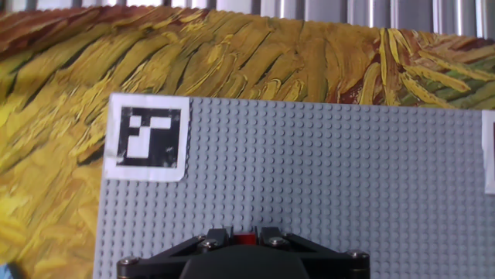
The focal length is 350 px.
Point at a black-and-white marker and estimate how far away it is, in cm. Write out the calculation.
Location: (148, 117)
Endpoints: (143, 181), (149, 96)
Size in pixels = √((149 - 143)² + (181 - 96)²) = 85 px
True size ≈ 7.1 cm
Distance from the camera = focal length × true size / size in pixels = 350 × 7.1 / 85 = 29.2 cm
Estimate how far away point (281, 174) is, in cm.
29.2
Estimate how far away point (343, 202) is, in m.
0.29
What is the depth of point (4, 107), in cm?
29.3
